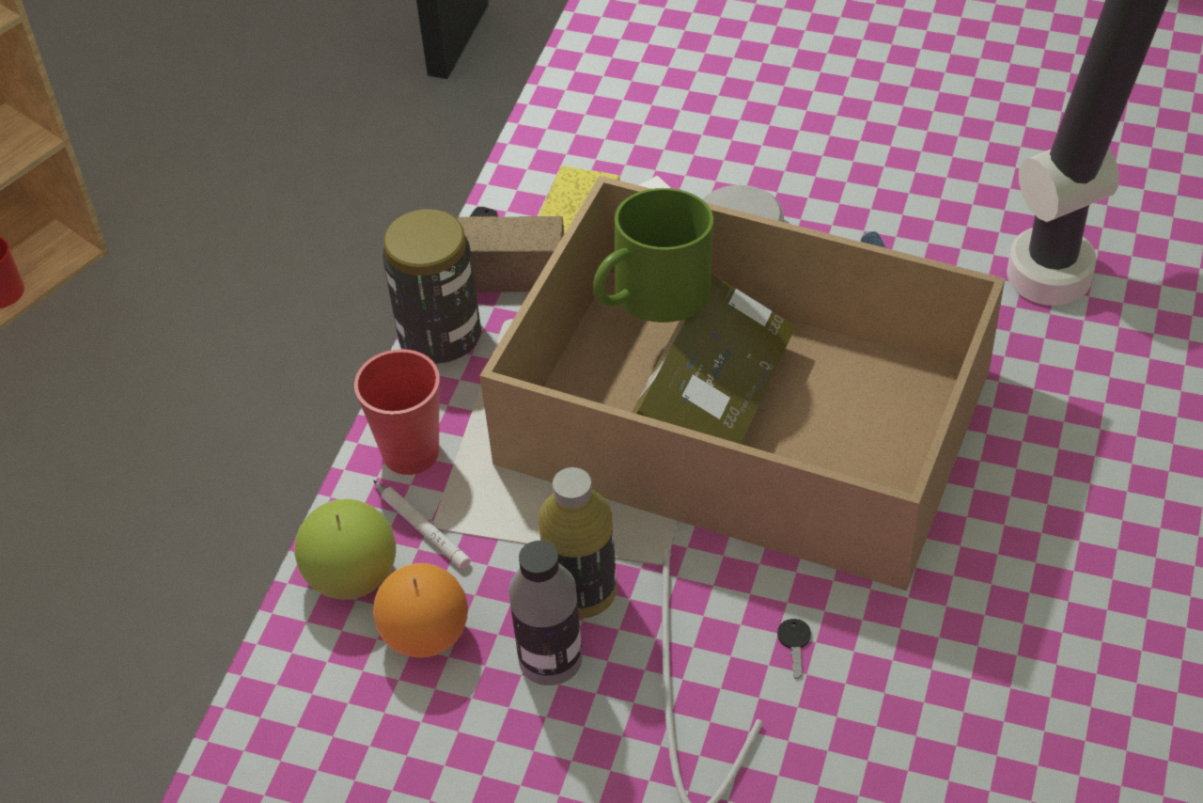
which one is more distant the box at (x=510, y=249) or the surface at (x=658, y=426)
=> the box at (x=510, y=249)
So which is further, the surface at (x=1183, y=265) or the key at (x=794, y=640)?
=> the surface at (x=1183, y=265)
Estimate the camera's range to the surface at (x=342, y=206). No need to be exact. Don't use digits.
=> ten feet
Estimate the camera's range to the jar at (x=431, y=285). No need to be exact. Don't use digits.
=> five feet
depth of the surface at (x=416, y=350)
No need to be exact. Don't use digits.
=> six feet
Estimate the distance that separates the jar at (x=431, y=285) and the surface at (x=658, y=426). No need to be exact. Don't use digits.
=> one foot
